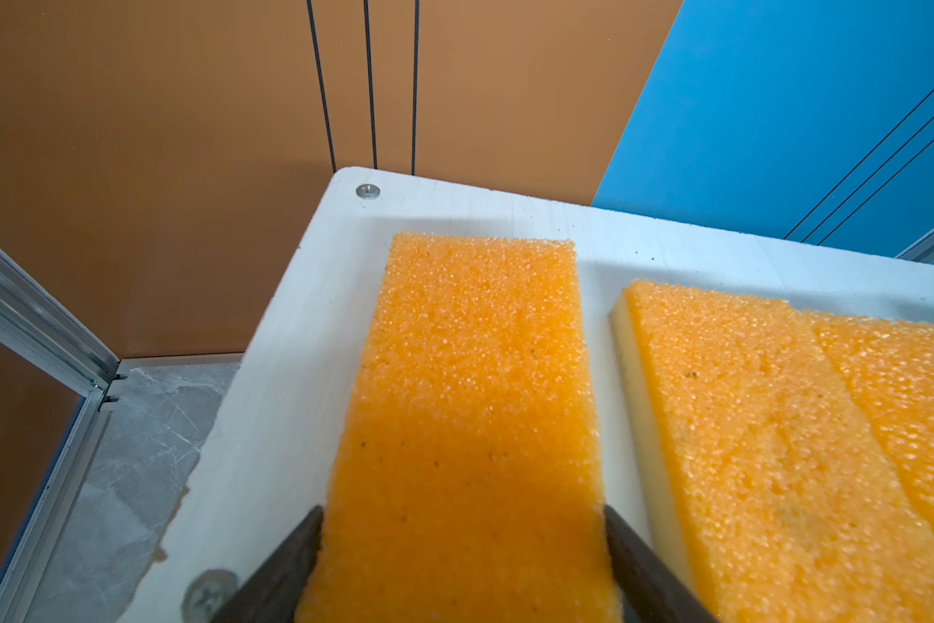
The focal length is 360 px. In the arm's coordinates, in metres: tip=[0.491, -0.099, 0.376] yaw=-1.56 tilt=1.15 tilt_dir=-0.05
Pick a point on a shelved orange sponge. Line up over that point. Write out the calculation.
Shelved orange sponge: pixel (429, 544)
Going straight down, the gripper lands at: (459, 530)
Error right in the image ~ -0.008 m
Error up in the image ~ -0.005 m
Image right, in the arm's axes = (cos(yaw), sin(yaw)) = (cos(-1.56), sin(-1.56)) = (0.011, -1.000)
Image up, in the arm's axes = (-sin(yaw), cos(yaw)) = (1.000, 0.011)
Move = error right * image right + error up * image up = -0.008 * (0.011, -1.000) + (-0.005) * (1.000, 0.011) = (-0.005, 0.008) m
Target = tip + move = (0.491, -0.099) + (-0.005, 0.008) = (0.486, -0.091) m
Distance to move = sqrt((-0.005)**2 + 0.008**2) = 0.009 m
Lined up already (within 0.02 m)? 0.009 < 0.02, so yes
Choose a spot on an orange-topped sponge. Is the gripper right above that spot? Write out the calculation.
Orange-topped sponge: pixel (889, 369)
Going straight down, the gripper lands at: (459, 530)
Error right in the image ~ 0.158 m
Error up in the image ~ 0.048 m
Image right, in the arm's axes = (cos(yaw), sin(yaw)) = (cos(-1.56), sin(-1.56)) = (0.011, -1.000)
Image up, in the arm's axes = (-sin(yaw), cos(yaw)) = (1.000, 0.011)
Move = error right * image right + error up * image up = 0.158 * (0.011, -1.000) + 0.048 * (1.000, 0.011) = (0.050, -0.157) m
Target = tip + move = (0.491, -0.099) + (0.050, -0.157) = (0.541, -0.256) m
Distance to move = sqrt(0.050**2 + (-0.157)**2) = 0.165 m
Lined up (within 0.02 m)? 0.165 >= 0.02, so no
